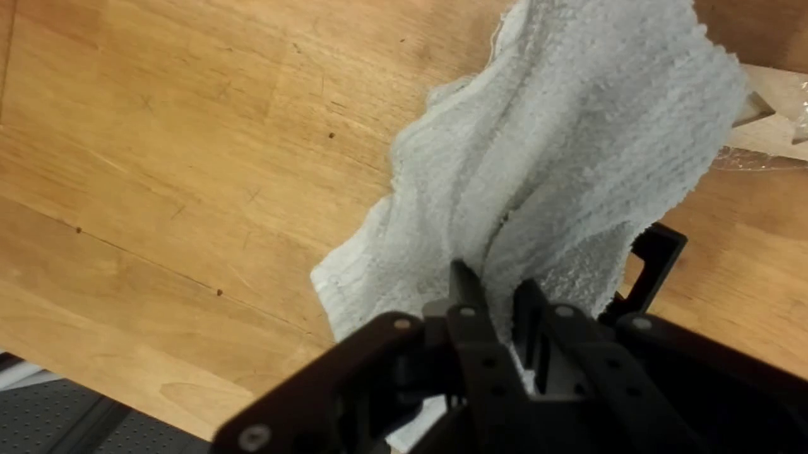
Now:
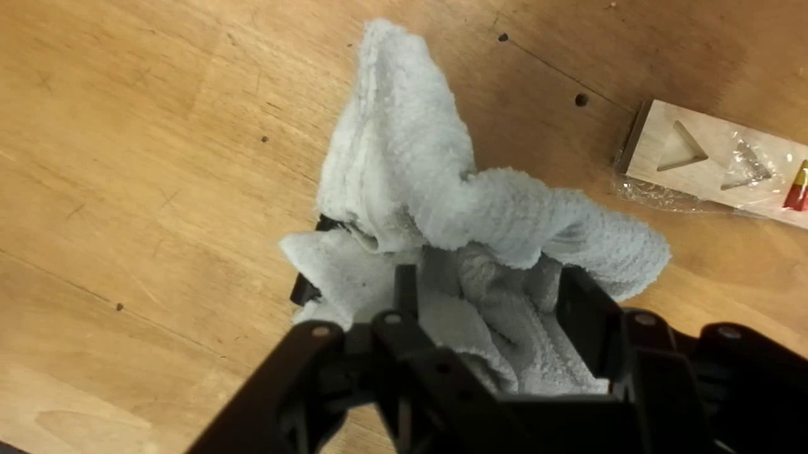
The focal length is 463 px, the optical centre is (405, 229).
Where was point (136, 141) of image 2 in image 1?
[222, 147]
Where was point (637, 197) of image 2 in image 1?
hidden
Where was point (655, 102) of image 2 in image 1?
hidden
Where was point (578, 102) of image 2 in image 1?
hidden
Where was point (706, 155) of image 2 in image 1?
[773, 110]
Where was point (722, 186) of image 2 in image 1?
[793, 141]
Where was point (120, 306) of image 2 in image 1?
[220, 292]
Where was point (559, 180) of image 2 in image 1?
hidden
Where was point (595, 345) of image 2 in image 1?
on the gripper
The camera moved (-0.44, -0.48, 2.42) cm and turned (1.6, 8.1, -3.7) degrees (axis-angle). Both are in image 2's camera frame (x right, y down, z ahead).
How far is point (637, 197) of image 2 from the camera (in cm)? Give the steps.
In image 1: hidden, so can't triangulate
Depth ~ 33.8 cm
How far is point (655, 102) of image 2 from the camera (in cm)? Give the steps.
In image 1: hidden, so can't triangulate
Depth ~ 30.9 cm
